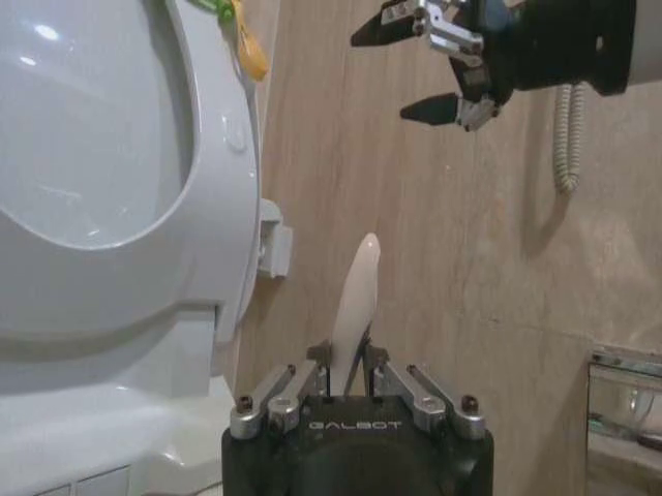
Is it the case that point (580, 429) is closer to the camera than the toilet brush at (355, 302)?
No.
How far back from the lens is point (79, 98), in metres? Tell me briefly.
Along the camera's viewing axis, point (79, 98) is 0.360 m out.
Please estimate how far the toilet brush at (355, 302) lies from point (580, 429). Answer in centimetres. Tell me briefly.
Going straight from the toilet brush at (355, 302) to point (580, 429) covers 47.0 cm.
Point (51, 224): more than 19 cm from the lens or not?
Yes.
